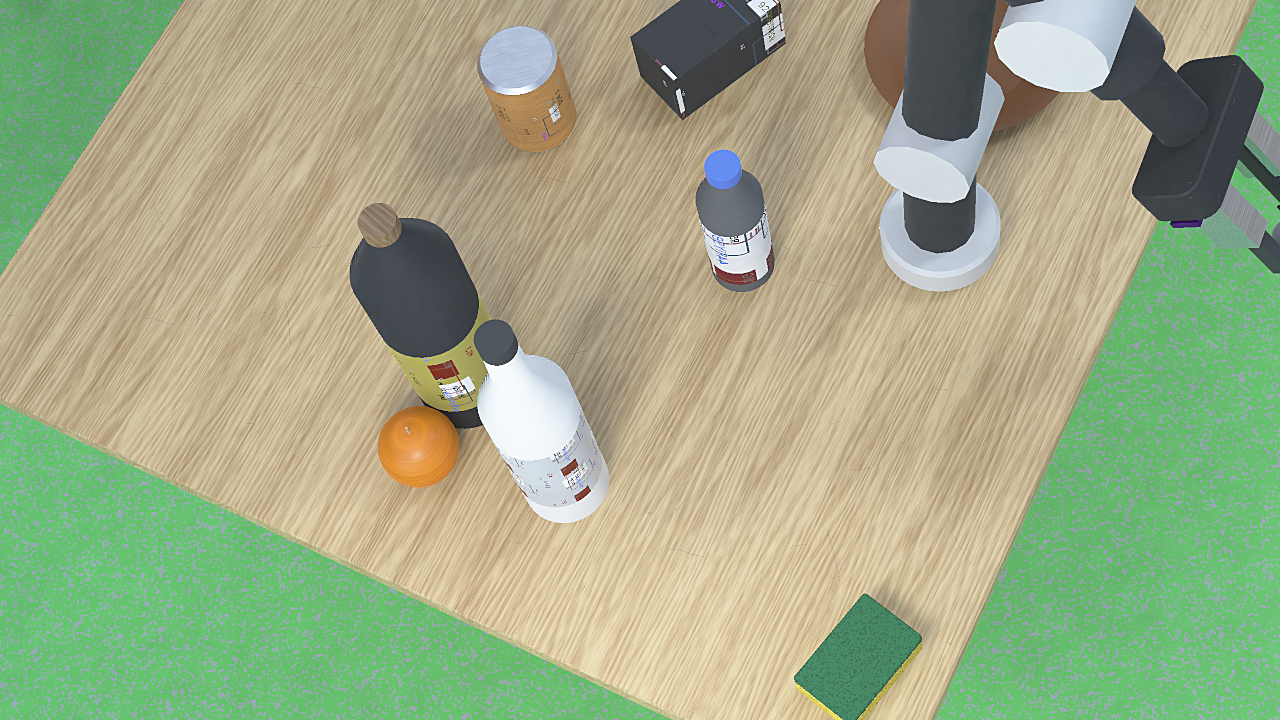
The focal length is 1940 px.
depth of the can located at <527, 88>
1.74 m

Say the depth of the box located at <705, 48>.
1.77 m

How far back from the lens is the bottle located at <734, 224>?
1.63 m

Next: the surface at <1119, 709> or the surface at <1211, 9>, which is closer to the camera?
The surface at <1211, 9>

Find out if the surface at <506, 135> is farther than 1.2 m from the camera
Yes

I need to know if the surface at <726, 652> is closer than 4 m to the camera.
Yes

